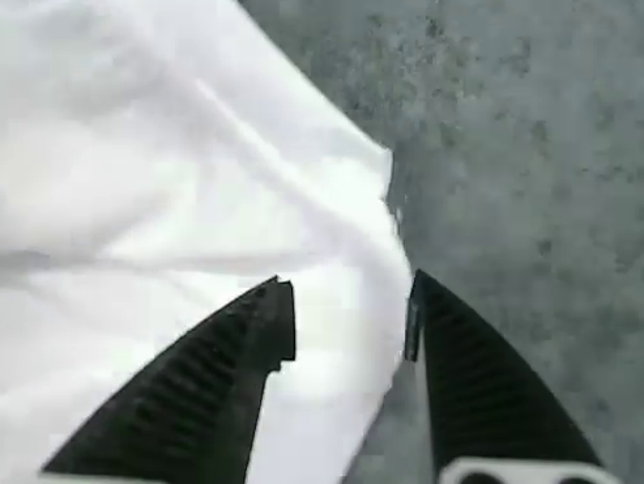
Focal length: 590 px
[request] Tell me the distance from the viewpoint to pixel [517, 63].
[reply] 17.4 cm
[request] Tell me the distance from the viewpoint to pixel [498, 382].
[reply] 10.0 cm
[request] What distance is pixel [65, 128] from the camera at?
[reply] 16.8 cm
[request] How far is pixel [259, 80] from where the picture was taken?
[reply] 16.8 cm
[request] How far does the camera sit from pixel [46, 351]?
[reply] 17.6 cm
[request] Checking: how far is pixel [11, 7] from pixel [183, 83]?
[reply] 4.8 cm
